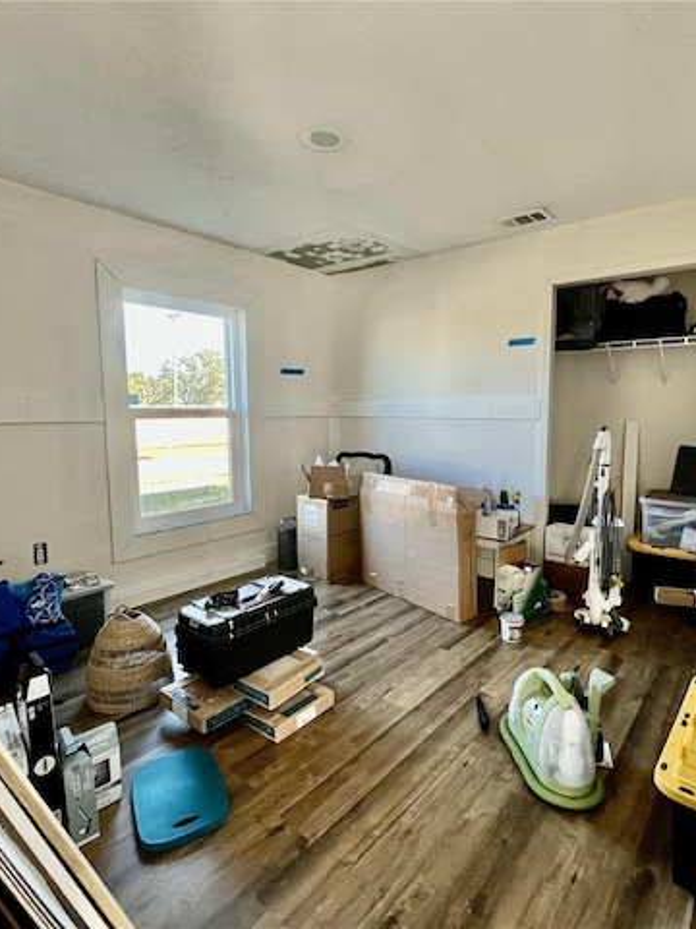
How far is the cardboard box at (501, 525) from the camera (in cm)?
325.0
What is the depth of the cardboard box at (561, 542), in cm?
343.8
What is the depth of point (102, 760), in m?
1.654
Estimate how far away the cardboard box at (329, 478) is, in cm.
371.5
